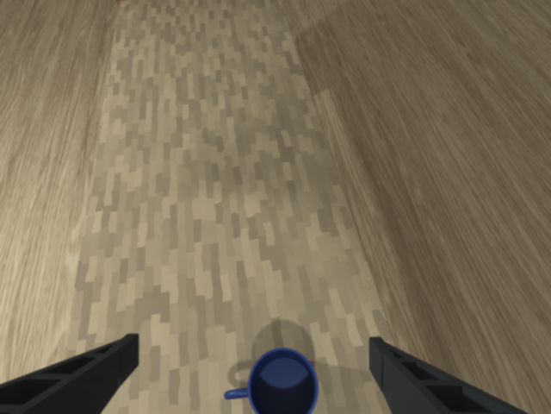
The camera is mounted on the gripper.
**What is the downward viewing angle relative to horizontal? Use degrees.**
around 59°

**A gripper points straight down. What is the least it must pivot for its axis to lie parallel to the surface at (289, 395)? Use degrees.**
around 90°

